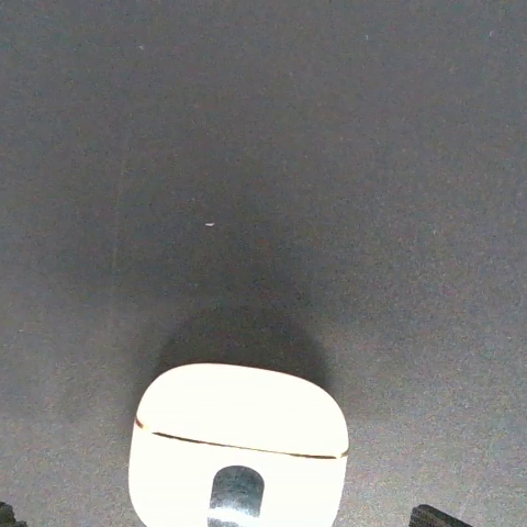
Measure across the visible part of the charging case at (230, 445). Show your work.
Actual size ≈ 5.2 cm
Edges: (131, 445), (349, 445)
Size in the image = 349 − 131 = 218 px
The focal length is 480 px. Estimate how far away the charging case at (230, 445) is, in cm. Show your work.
Distance from the camera = focal length × actual size / size in the image = 480 × 5.2 / 218 = 11.4 cm
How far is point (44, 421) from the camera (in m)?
0.132
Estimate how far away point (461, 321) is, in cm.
12.8
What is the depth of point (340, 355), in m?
0.129
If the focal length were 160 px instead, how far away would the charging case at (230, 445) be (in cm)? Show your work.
Distance from the camera = focal length × actual size / size in the image = 160 × 5.2 / 218 = 3.8 cm
